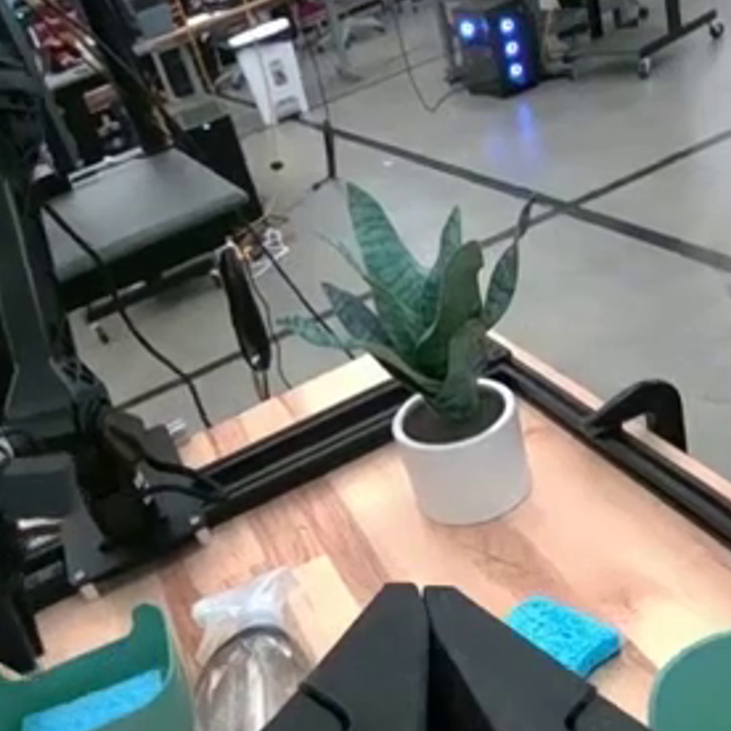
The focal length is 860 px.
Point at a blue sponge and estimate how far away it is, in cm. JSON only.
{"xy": [573, 639], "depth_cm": 52.0}
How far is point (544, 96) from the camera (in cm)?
481.5
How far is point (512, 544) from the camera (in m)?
0.63
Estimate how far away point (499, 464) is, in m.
0.64
